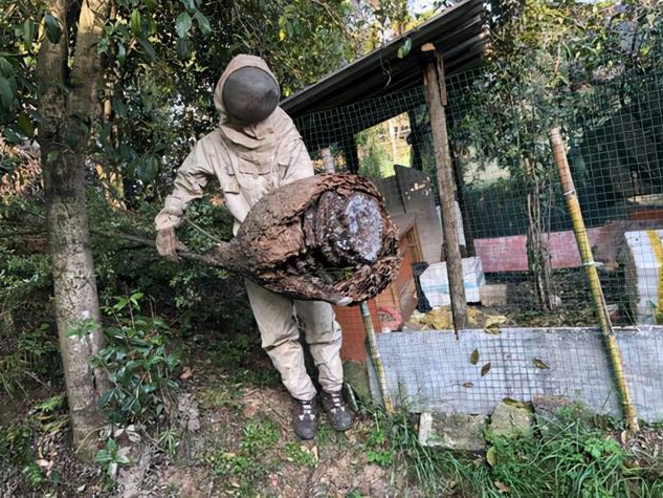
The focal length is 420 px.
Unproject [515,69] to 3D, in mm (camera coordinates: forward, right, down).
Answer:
(3614, 1589, -1545)

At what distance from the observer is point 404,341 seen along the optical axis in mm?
2838

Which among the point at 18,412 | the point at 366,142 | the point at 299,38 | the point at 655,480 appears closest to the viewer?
the point at 655,480

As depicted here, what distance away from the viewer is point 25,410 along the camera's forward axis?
2532mm

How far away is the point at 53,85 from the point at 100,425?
72.6 inches

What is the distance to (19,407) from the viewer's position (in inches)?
100

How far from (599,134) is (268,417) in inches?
153

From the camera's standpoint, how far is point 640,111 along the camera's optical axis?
364 centimetres

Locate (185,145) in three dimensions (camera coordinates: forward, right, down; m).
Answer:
(3.50, -1.22, -0.87)

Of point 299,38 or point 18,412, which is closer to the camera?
point 18,412

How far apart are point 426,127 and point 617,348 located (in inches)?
118

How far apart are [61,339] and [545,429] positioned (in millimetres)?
2783

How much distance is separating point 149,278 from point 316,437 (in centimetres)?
193

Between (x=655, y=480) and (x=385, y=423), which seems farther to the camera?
(x=385, y=423)

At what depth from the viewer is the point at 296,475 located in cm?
249

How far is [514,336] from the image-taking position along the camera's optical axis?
8.46 feet

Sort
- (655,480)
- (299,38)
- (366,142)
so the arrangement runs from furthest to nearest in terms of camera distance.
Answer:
1. (366,142)
2. (299,38)
3. (655,480)

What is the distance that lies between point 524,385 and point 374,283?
147 centimetres

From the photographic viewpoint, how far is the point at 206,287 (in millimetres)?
3771

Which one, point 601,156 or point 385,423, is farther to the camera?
point 601,156

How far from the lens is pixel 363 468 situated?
2550 mm

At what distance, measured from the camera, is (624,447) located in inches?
89.8

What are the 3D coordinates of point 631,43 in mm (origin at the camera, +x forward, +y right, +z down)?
(3629, 2591, -1776)
